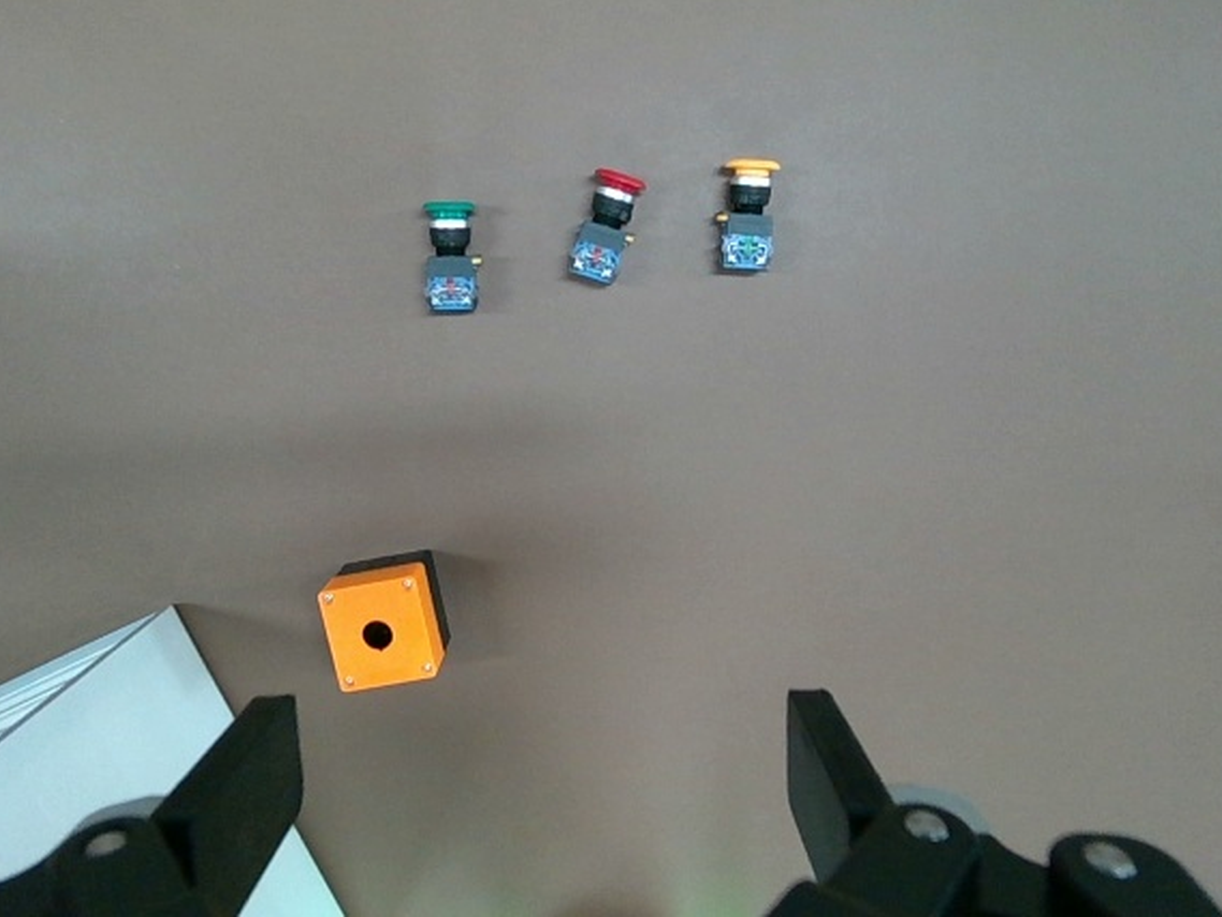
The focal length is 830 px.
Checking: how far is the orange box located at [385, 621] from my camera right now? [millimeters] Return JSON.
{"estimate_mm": 591}
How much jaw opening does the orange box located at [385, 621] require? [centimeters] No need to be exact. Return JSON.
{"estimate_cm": 8}
